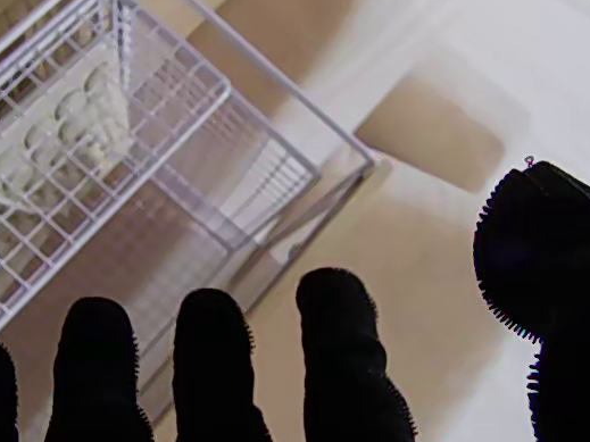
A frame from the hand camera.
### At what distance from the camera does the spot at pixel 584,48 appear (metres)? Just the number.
0.64

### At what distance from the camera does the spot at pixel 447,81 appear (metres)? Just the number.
0.60

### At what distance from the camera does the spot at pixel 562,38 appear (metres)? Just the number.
0.64

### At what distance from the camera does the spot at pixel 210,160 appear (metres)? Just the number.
0.53

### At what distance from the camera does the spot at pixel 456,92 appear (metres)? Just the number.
0.60

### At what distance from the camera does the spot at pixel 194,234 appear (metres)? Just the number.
0.52

